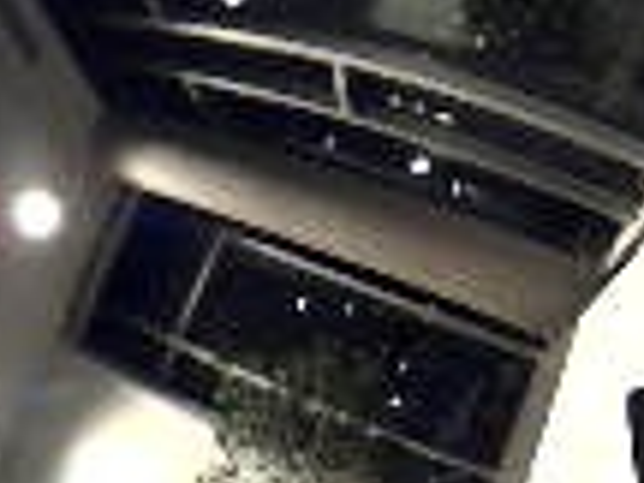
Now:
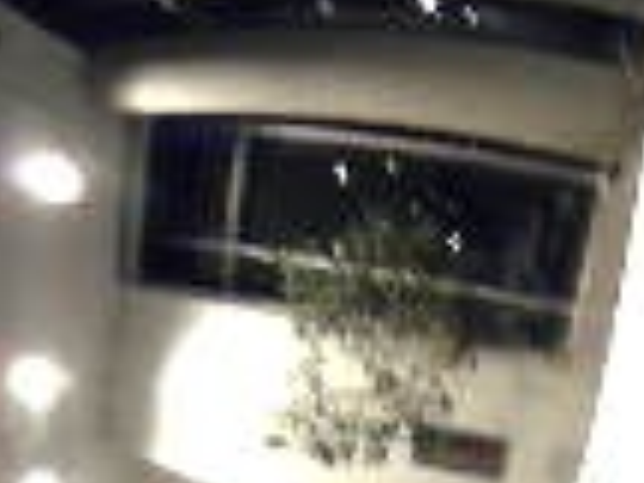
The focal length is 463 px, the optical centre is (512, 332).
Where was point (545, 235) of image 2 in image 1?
[482, 403]
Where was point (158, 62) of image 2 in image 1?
[164, 145]
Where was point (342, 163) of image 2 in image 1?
[304, 293]
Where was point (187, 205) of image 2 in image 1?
[147, 289]
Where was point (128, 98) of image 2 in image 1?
[128, 167]
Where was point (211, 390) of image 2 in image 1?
[117, 476]
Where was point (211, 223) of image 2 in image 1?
[165, 313]
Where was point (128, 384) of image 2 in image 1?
[36, 444]
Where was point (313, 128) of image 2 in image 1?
[287, 251]
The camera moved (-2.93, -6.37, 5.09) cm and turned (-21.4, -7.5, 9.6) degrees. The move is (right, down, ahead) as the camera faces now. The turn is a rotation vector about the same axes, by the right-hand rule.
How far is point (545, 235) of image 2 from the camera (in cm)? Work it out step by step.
Same point in image 1: (482, 403)
Lens distortion: small
Without the rotation = (482, 403) rotated by (21.4, 7.5, -9.6) degrees = (541, 227)
Shift in y = 227 - 235 = -8 px, too small to triangulate
Estimated depth ≈ 342.1 cm
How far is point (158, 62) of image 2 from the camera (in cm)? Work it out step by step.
Same point in image 1: (164, 145)
Lens distortion: too large to triangulate
Estimated depth ≈ 203.8 cm
